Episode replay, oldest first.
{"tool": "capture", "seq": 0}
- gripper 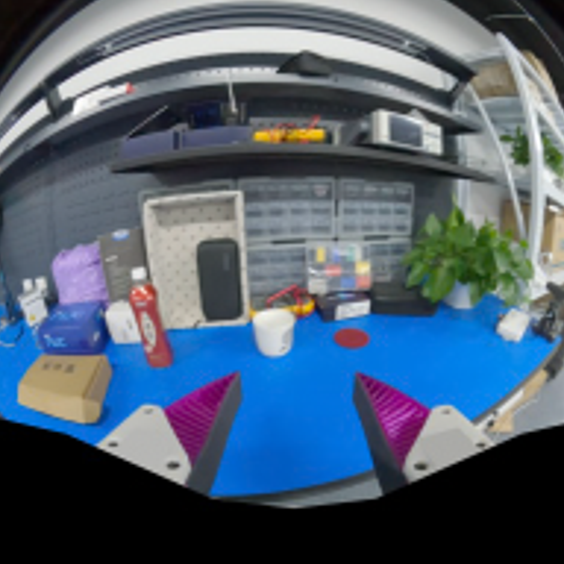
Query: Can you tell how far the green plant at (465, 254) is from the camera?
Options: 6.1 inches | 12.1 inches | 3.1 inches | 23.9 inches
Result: 23.9 inches
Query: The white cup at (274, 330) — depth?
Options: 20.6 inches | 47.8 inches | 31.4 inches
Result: 20.6 inches
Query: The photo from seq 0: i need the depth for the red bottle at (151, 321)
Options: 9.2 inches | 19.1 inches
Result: 19.1 inches
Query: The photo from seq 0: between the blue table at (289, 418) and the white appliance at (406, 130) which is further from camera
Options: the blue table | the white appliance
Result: the white appliance
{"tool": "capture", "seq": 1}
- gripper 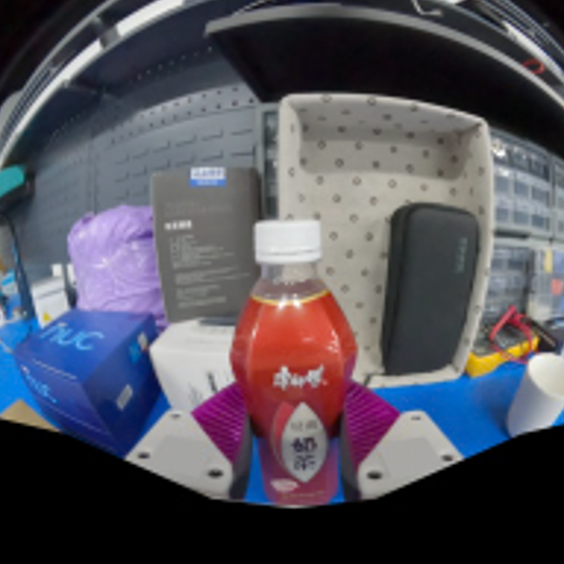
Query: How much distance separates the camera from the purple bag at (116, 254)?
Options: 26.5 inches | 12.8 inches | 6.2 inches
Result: 12.8 inches
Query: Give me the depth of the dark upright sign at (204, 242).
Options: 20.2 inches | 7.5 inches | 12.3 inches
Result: 12.3 inches
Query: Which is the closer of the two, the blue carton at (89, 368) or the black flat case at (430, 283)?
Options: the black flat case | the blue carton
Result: the blue carton
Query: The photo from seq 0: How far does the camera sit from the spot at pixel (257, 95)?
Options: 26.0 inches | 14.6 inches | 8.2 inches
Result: 26.0 inches
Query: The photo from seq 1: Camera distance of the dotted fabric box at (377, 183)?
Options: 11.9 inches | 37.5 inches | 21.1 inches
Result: 11.9 inches
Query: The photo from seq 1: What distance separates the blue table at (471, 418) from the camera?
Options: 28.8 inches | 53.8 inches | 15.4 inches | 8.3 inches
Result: 8.3 inches
